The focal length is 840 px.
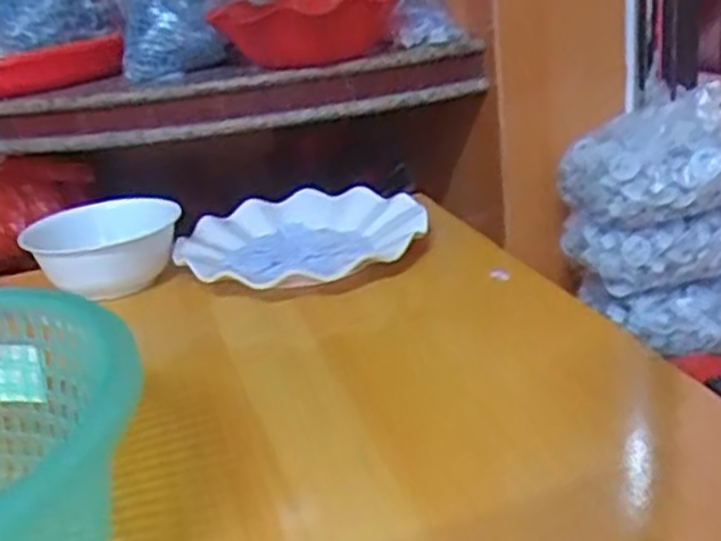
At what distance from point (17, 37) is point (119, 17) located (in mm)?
125

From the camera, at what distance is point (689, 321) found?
0.940 m

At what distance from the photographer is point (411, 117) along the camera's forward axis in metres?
1.031

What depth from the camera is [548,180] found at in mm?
1165

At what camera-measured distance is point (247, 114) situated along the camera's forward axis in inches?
38.09

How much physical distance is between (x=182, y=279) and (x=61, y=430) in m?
0.253

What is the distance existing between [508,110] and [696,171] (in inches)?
10.15

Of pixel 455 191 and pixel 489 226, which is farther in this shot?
pixel 489 226

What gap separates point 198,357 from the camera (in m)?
0.572

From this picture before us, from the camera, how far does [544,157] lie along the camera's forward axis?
1140 mm

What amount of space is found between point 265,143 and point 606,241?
16.33 inches

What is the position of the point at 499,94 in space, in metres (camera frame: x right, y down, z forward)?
(0.167, -0.212, 1.016)

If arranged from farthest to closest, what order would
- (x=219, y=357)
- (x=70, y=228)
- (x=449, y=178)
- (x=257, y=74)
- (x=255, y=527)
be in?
(x=449, y=178), (x=257, y=74), (x=70, y=228), (x=219, y=357), (x=255, y=527)

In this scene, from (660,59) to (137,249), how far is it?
730 mm

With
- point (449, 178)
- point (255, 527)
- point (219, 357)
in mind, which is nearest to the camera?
point (255, 527)

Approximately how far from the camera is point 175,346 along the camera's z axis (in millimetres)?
647

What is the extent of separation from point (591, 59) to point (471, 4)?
0.605 ft

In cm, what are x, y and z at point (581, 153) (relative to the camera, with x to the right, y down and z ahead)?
(24.7, -13.1, 94.1)

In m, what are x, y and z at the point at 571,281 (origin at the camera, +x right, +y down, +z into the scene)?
(0.303, 0.016, 1.207)

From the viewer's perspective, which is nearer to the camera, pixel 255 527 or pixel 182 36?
pixel 255 527

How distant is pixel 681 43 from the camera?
1044 mm

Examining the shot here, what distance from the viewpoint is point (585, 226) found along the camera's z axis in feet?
3.113
